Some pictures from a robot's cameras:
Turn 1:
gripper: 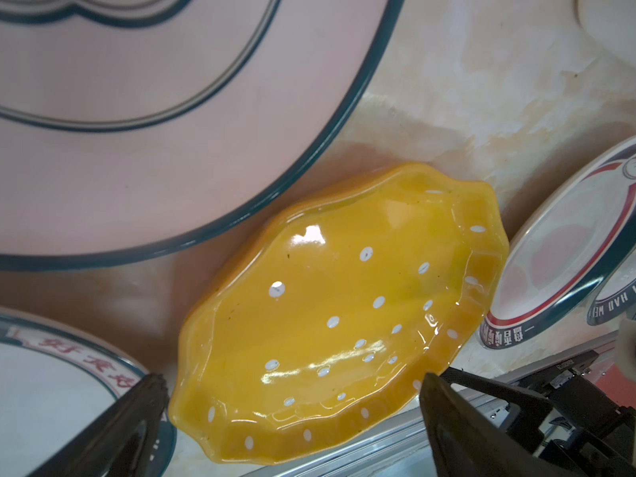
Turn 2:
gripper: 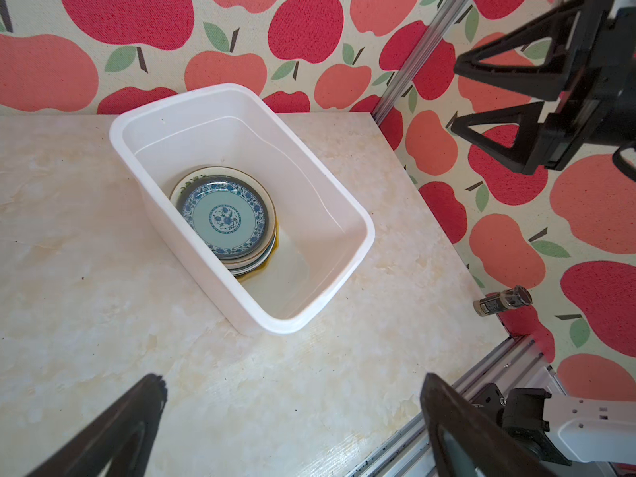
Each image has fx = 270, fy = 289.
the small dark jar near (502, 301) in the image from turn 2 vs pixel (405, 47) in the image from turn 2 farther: Pixel (405, 47) in the image from turn 2
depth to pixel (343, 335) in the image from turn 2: 0.507 metres
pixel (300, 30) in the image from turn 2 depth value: 0.575 metres
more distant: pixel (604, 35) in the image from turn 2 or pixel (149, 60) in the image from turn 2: Pixel (149, 60) in the image from turn 2
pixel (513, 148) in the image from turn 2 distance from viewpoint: 0.287 metres
